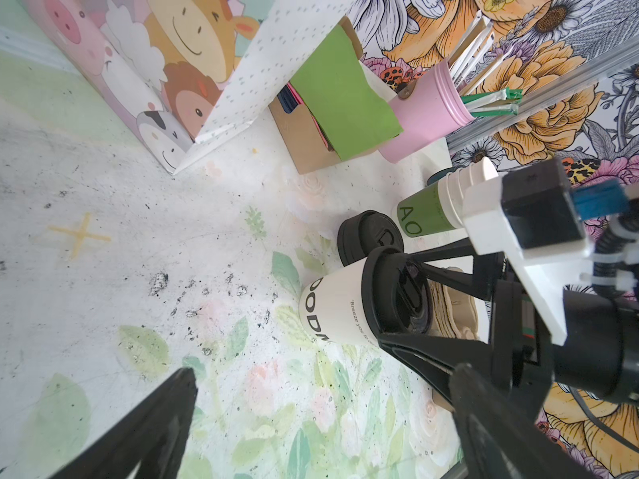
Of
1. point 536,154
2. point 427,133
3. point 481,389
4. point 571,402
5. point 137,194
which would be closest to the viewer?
point 481,389

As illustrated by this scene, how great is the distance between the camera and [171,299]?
0.729 feet

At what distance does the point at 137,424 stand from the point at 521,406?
0.618ft

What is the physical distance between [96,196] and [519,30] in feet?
2.59

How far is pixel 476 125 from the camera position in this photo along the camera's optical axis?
81.2cm

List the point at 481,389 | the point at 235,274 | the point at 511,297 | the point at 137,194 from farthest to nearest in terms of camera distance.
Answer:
the point at 235,274
the point at 137,194
the point at 511,297
the point at 481,389

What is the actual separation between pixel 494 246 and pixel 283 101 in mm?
277

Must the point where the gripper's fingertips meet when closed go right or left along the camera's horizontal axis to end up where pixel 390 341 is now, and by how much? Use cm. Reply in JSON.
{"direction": "right", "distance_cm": 5.2}

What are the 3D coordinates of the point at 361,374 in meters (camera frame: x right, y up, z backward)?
(0.053, -0.158, -0.341)

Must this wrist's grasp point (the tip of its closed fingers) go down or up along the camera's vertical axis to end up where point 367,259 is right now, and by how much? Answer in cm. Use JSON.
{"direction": "up", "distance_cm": 3.2}

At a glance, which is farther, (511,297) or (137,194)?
(137,194)

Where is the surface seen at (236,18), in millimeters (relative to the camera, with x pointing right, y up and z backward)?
(-41, 102, -131)

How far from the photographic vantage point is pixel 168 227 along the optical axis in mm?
234

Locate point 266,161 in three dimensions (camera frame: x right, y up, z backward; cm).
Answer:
(-6.3, 8.8, -32.3)

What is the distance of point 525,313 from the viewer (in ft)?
0.54

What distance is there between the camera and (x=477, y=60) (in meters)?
0.44

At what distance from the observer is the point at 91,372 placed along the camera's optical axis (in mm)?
182

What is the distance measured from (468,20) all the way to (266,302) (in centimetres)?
64.5

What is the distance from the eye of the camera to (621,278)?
0.463 feet

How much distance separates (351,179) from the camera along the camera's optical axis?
43.1 centimetres

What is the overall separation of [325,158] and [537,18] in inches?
23.21

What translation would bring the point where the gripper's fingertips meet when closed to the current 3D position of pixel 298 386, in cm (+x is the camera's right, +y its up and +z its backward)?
(-2.2, -9.2, -18.4)

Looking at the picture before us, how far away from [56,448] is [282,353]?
161mm

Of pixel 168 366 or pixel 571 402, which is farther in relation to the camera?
pixel 571 402

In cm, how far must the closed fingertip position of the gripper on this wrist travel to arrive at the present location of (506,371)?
11.4

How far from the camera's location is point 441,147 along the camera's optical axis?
77.1 centimetres

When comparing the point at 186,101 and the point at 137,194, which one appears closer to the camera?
the point at 186,101
